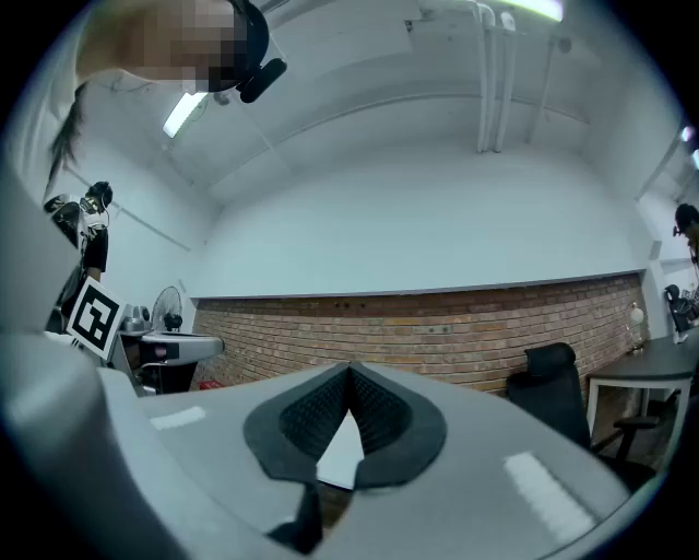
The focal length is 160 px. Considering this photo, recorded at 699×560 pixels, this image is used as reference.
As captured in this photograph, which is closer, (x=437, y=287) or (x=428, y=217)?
(x=437, y=287)

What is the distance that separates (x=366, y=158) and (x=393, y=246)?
1276 mm

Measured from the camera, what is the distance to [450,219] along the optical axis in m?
1.09

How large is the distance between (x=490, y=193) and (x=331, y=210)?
1441mm

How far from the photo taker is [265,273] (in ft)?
4.70

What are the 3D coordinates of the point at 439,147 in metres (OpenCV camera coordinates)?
(1.009, -1.468, 1.421)

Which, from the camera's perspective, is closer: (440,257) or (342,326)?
(440,257)

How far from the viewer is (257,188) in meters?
2.20

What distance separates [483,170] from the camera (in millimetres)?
1159

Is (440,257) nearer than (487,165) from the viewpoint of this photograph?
Yes

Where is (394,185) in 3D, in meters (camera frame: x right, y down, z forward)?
(0.417, -0.854, 1.372)

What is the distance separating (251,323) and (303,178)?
1.78 m

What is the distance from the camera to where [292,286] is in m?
1.28

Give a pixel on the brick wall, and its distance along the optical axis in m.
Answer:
[437, 334], 0.961 m

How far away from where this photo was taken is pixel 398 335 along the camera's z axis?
1037mm

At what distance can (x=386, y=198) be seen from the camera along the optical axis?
1340 mm

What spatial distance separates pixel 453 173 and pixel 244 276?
2.29 metres

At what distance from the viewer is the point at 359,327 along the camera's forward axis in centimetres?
113.9
